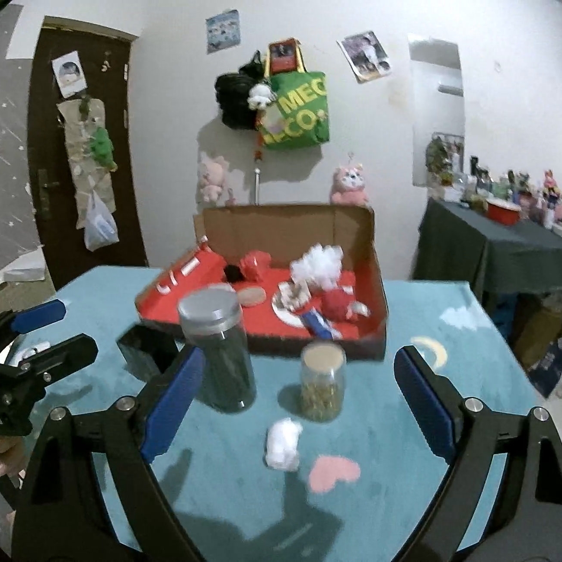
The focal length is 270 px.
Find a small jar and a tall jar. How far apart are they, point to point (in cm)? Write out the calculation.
Small jar: pixel (321, 380), depth ≈ 21.5 cm
Tall jar: pixel (218, 346), depth ≈ 21.2 cm
Offset in the image plane ≈ 9.3 cm
Depth offset = 21.5 − 21.2 = 0.3 cm
Straight-line distance = √(offset in the image plane² + depth offset²) = √(9.3² + 0.3²) = 9.3 cm
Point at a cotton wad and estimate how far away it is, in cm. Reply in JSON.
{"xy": [283, 443], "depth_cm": 20.5}
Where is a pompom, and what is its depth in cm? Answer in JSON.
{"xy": [321, 263], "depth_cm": 44.9}
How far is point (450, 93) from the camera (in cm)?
97.7
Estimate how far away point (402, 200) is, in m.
1.299
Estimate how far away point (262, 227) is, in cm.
53.5
